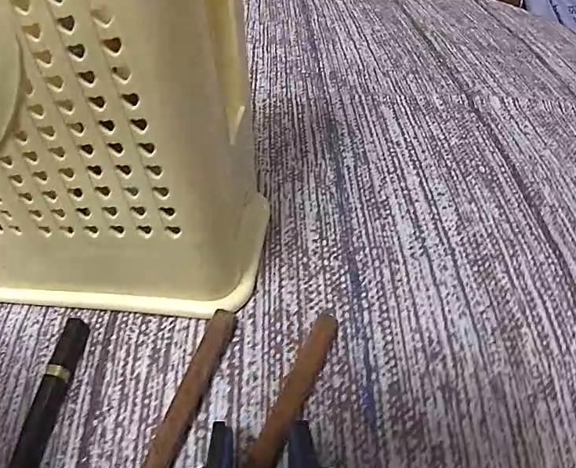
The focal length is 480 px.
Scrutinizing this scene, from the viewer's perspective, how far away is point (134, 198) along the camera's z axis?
0.412 feet

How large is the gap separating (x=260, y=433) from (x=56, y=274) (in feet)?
0.29

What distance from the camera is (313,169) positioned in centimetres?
21.1

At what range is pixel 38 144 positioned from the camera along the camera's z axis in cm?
11.3

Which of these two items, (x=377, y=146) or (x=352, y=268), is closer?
(x=352, y=268)

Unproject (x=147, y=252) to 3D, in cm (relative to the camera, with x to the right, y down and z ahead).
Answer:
(-4.2, 0.5, 14.1)

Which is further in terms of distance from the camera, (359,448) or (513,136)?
(513,136)

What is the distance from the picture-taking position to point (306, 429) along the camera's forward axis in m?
0.11

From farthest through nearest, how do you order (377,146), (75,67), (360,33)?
(360,33) > (377,146) > (75,67)

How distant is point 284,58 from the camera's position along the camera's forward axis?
301 mm

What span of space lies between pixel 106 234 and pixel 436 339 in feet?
0.35

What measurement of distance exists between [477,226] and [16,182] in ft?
0.54

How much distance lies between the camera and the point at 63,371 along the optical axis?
137 millimetres

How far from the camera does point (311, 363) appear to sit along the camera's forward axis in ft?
0.45

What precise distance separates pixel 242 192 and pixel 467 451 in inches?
4.10

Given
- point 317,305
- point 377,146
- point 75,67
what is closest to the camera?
point 75,67

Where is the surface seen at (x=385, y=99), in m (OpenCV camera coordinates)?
(0.053, -0.074, 0.253)

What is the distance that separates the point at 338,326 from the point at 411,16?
31.0 centimetres

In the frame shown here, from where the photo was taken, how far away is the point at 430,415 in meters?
0.13

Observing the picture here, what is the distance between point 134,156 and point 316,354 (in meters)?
0.08

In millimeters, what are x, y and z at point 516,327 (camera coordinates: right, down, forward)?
(77, 29, 147)

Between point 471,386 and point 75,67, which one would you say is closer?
point 75,67

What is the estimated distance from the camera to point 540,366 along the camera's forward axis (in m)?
0.14
